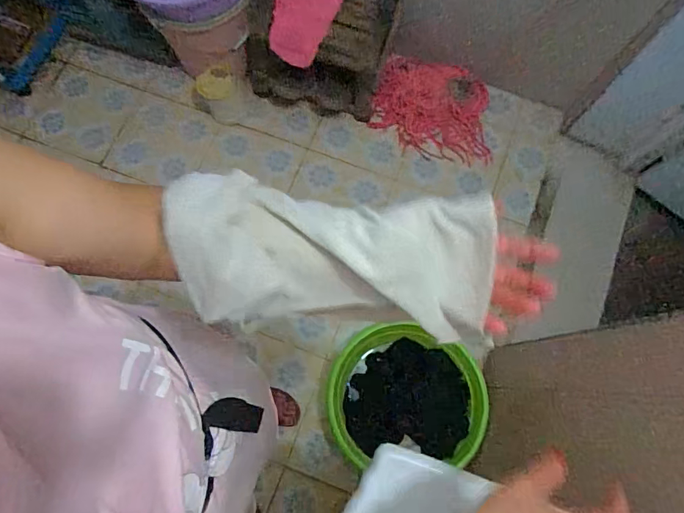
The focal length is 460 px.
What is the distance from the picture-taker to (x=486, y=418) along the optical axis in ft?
3.79

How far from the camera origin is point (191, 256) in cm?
37.2

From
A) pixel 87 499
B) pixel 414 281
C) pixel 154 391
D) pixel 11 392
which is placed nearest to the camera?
pixel 11 392

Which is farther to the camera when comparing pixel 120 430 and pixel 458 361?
pixel 458 361

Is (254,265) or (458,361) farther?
(458,361)

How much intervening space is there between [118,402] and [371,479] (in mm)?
333

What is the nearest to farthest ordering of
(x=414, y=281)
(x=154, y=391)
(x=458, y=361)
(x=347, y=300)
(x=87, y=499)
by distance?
(x=87, y=499) < (x=154, y=391) < (x=414, y=281) < (x=347, y=300) < (x=458, y=361)

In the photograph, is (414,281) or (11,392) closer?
(11,392)

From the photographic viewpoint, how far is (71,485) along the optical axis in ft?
0.76

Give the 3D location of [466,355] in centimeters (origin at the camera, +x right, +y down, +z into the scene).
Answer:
(33.1, 26.2, 121.8)

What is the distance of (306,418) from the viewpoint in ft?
4.15

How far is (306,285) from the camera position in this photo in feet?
1.26

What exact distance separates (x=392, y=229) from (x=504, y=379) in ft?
3.11

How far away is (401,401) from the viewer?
1.23 m

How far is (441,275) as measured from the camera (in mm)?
349

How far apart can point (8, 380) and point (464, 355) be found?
3.744 feet

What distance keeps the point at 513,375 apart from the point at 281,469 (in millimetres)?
660

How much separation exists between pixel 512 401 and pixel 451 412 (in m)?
0.15

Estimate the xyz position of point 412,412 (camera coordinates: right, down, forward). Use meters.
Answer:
(0.187, 0.414, 1.213)

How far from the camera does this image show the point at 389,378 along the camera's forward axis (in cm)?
125.0

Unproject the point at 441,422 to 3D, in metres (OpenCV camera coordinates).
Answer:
(0.257, 0.432, 1.188)

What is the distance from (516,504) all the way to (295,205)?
11.45 inches

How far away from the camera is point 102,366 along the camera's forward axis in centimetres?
25.8
